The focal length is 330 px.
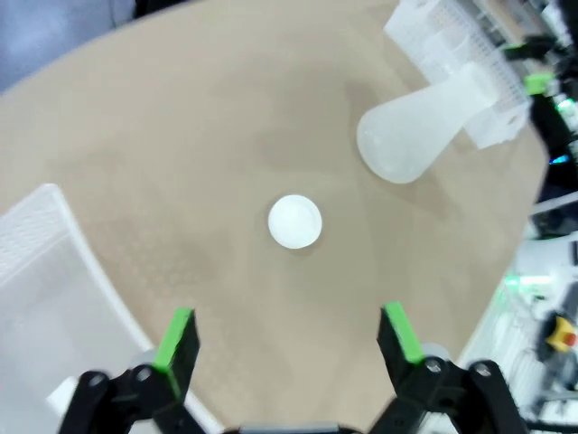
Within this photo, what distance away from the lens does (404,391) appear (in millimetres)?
81

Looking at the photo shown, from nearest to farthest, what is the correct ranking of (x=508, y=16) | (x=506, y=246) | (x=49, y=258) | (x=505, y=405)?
(x=505, y=405), (x=49, y=258), (x=506, y=246), (x=508, y=16)

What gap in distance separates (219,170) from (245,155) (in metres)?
0.03

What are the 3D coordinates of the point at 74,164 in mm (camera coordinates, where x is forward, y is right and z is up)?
(261, -202, 56)

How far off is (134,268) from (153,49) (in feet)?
0.81

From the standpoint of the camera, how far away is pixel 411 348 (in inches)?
3.98

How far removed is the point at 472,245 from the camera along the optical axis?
425 mm

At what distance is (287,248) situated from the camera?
32.0cm

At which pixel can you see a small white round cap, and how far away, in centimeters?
(295, 221), 32.3 centimeters

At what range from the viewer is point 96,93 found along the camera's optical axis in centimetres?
28.3

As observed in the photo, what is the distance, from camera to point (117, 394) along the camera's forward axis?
82 mm

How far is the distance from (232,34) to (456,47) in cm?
36.2

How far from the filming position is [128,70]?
0.992 ft

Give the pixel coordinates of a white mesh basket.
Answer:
[45, 271]

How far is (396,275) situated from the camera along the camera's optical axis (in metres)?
0.36

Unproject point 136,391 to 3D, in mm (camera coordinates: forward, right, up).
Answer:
(83, -46, -51)

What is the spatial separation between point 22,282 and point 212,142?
231mm

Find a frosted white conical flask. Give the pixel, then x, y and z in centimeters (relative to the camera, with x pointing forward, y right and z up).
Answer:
(415, 127), at (32.3, 13.8, 10.3)

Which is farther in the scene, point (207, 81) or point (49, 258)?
point (207, 81)

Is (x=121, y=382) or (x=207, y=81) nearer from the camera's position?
(x=121, y=382)
